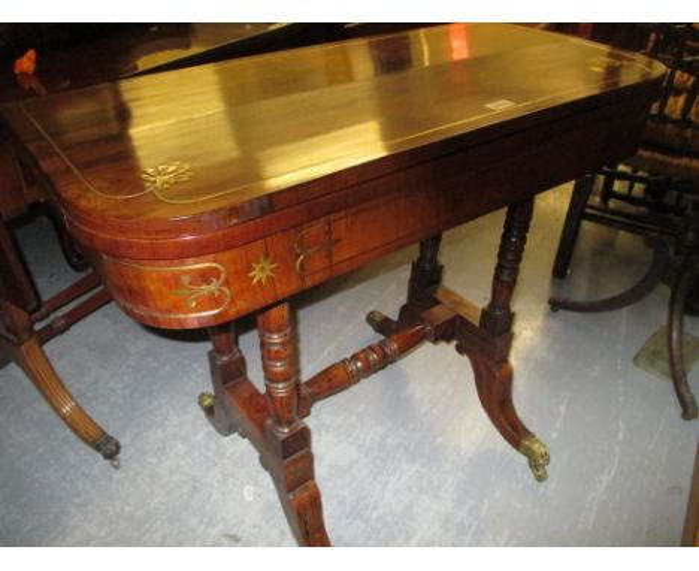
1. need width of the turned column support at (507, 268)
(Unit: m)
Around 0.04 m across.
